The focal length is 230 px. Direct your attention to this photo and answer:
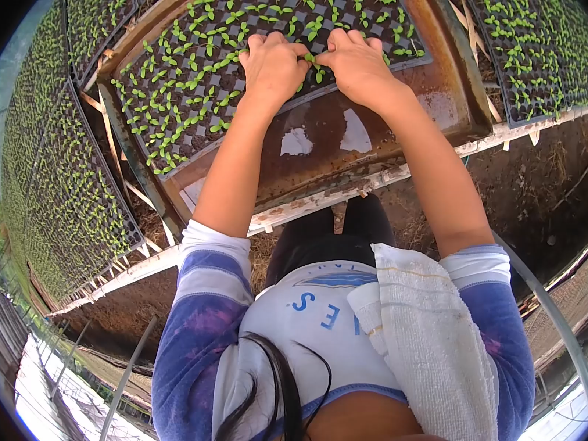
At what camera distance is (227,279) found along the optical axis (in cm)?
24.8

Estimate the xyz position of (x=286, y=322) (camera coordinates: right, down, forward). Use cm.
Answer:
(-0.8, 9.2, 19.0)

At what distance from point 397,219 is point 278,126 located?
1152 millimetres

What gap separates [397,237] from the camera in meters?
1.40

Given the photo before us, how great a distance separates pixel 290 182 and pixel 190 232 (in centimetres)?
22.7

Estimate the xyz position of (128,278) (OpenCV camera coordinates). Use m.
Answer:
(-0.649, 0.221, 0.684)

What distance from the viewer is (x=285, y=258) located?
524 mm

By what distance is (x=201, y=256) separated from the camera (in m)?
0.25

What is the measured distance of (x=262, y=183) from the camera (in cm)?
44.8

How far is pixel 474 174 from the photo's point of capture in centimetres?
118.1

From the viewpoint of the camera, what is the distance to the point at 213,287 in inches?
8.97

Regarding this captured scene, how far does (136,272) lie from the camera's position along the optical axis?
0.66 meters

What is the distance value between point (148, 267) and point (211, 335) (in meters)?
0.60

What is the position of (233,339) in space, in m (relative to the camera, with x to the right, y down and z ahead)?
(-0.061, 0.117, 0.197)

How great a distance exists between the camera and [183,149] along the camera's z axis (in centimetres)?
39.8
